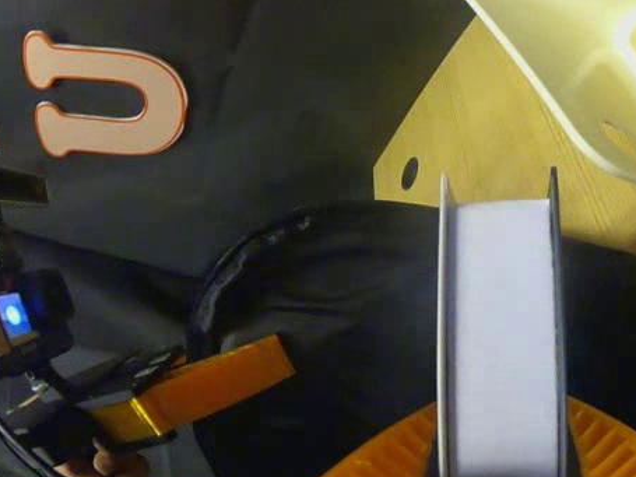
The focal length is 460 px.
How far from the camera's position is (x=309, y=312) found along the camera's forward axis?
0.699 feet

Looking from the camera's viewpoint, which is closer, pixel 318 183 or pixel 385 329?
pixel 385 329

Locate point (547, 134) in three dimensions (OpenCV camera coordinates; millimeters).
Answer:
(203, -109, 362)

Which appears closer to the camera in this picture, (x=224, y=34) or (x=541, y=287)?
(x=541, y=287)

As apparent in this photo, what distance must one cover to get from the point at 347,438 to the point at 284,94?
607mm

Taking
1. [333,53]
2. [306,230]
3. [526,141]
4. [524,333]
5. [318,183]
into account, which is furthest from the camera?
[318,183]

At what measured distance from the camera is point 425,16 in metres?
0.56

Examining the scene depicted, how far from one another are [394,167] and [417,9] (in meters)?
0.30

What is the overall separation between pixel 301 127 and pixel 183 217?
15.11 inches

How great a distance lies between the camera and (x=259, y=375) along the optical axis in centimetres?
19.7

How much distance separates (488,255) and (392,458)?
0.228 ft

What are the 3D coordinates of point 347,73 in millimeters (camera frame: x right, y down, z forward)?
(30, -283, 654)

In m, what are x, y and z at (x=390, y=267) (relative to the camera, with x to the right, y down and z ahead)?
(0.034, 0.016, 0.213)

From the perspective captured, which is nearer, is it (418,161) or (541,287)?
(541,287)

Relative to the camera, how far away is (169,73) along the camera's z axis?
0.62 metres

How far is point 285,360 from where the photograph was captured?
205 millimetres

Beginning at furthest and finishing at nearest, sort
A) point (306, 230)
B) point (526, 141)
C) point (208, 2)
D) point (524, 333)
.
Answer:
point (208, 2)
point (526, 141)
point (306, 230)
point (524, 333)

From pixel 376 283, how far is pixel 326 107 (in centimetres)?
57.0

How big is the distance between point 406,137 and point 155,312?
0.64 m

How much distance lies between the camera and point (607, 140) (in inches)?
6.55

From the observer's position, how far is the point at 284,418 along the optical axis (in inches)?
8.34

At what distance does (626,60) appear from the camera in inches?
10.52

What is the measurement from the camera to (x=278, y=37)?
583 mm
